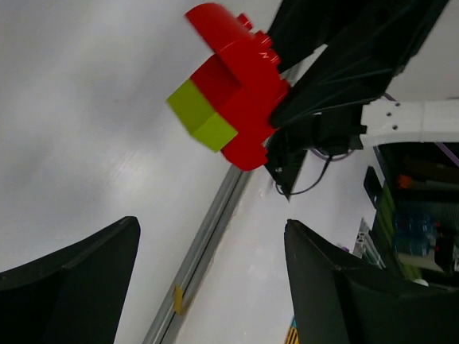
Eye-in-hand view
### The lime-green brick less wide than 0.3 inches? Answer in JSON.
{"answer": false}

